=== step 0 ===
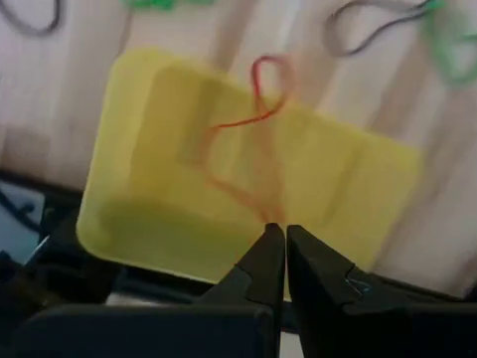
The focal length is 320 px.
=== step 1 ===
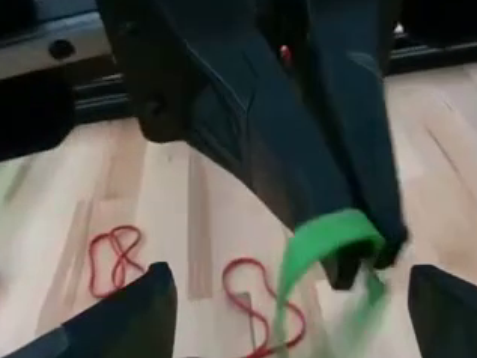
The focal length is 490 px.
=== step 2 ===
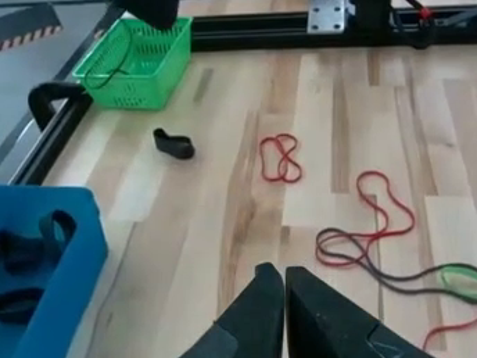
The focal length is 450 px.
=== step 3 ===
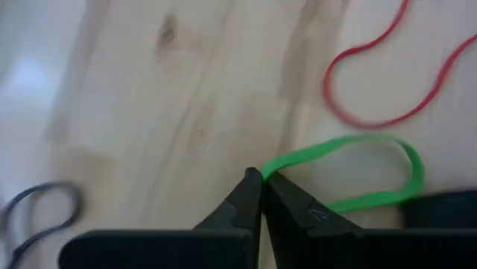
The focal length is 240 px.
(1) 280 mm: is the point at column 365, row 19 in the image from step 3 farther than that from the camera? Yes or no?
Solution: No.
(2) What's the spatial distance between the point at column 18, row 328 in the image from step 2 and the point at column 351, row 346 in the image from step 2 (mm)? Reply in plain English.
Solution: In the real scene, the point at column 18, row 328 in the image from step 2 and the point at column 351, row 346 in the image from step 2 are separated by 377 mm, point to point.
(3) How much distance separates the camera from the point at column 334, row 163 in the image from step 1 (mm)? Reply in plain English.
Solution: The range from the camera to the point at column 334, row 163 in the image from step 1 is 89 mm.
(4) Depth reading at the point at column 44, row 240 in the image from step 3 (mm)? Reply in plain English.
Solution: Measured from the camera, the point at column 44, row 240 in the image from step 3 is 115 mm away.
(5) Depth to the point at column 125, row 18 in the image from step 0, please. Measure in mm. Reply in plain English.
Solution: Measured from the camera, the point at column 125, row 18 in the image from step 0 is 212 mm away.
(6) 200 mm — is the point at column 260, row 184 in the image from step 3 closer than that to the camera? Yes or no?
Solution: Yes.
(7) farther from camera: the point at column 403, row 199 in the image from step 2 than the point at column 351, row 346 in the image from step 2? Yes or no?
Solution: Yes.
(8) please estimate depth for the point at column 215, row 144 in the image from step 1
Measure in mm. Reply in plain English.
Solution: As far as I can tell, the point at column 215, row 144 in the image from step 1 is 122 mm from the camera.
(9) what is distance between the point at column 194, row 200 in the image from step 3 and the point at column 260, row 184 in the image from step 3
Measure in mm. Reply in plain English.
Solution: distance from the point at column 194, row 200 in the image from step 3 to the point at column 260, row 184 in the image from step 3 is roughly 39 mm
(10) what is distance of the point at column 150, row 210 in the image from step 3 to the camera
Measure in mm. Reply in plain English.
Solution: The camera sees the point at column 150, row 210 in the image from step 3 at a depth of 113 mm.
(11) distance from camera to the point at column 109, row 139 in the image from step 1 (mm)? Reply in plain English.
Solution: The point at column 109, row 139 in the image from step 1 appears at a camera distance of 517 mm.
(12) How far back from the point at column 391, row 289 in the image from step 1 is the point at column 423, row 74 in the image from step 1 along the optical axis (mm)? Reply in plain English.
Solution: Measured from the camera, the point at column 423, row 74 in the image from step 1 sits behind the point at column 391, row 289 in the image from step 1 by 229 mm.
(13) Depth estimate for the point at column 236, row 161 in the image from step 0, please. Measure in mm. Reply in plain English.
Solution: From the lens, the point at column 236, row 161 in the image from step 0 is about 251 mm away.
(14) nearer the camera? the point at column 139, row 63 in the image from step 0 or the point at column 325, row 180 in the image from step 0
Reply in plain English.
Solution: Between the point at column 139, row 63 in the image from step 0 and the point at column 325, row 180 in the image from step 0, the one that comes first in depth is the point at column 139, row 63 in the image from step 0.
